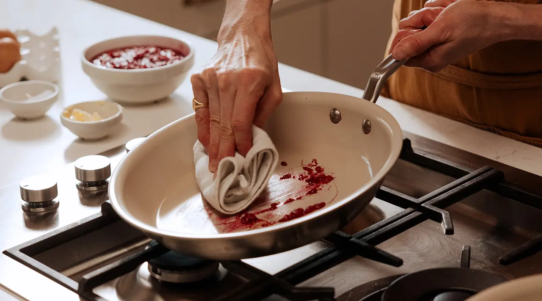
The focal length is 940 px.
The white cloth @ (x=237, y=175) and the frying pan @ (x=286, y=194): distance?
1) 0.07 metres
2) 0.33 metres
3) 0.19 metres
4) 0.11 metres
1

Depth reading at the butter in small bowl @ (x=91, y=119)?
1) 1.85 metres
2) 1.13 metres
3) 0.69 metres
2

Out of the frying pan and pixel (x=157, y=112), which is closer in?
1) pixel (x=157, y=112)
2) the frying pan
2

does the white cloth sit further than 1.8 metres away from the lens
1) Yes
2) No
2

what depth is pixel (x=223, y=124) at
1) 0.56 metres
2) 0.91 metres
2

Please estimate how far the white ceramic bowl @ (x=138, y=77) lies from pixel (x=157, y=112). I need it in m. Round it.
0.06 metres

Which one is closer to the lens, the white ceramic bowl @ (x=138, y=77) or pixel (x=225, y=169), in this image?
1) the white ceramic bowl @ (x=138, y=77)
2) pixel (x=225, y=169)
2

